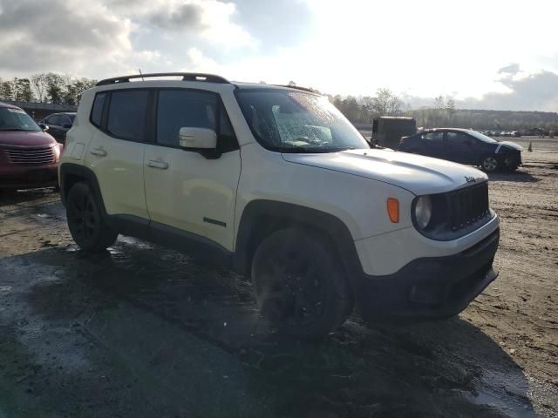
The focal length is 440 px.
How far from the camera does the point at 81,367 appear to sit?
294 centimetres

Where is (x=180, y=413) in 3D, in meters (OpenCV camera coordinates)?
(-0.56, 1.16, 2.52)

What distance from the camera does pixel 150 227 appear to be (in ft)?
14.0

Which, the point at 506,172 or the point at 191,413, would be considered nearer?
the point at 191,413

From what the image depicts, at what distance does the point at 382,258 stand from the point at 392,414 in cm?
91

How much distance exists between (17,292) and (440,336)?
3.80 m

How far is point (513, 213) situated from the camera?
831 cm

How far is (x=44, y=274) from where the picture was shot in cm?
462

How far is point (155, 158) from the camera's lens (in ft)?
13.5

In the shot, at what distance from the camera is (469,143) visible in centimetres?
1527

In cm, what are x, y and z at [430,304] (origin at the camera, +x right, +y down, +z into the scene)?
(96, 60, 282)

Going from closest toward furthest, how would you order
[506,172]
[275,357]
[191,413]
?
[191,413], [275,357], [506,172]

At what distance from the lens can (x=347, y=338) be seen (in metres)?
3.46

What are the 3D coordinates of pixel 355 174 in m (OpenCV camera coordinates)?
(0.51, -0.23, 2.95)

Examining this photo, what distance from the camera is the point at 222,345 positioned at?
10.7 feet

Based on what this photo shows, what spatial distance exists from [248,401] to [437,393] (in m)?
1.19

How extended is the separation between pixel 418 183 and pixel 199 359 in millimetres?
1898

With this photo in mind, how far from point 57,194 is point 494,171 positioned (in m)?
13.3

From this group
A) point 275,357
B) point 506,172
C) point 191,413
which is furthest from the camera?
point 506,172

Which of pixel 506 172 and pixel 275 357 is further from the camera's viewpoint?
pixel 506 172

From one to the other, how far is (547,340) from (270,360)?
2214 millimetres

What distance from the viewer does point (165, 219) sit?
4.12 metres

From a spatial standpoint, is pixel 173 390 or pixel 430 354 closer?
pixel 173 390
